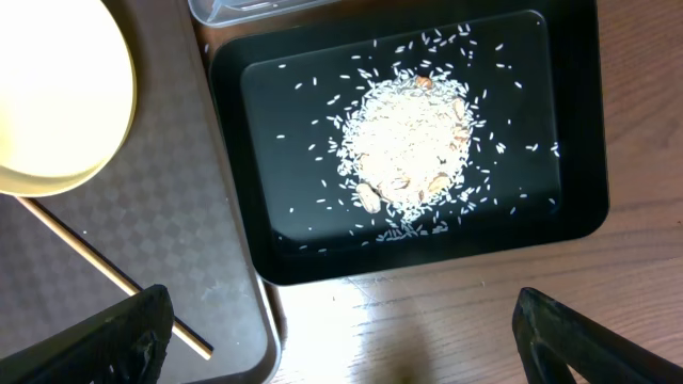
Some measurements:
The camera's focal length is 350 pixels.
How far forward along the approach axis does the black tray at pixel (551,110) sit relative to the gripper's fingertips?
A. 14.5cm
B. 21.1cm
B.

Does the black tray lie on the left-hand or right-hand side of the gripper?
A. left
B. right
B.

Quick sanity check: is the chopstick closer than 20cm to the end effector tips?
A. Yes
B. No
B.

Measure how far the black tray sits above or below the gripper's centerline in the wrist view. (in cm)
1.4cm up

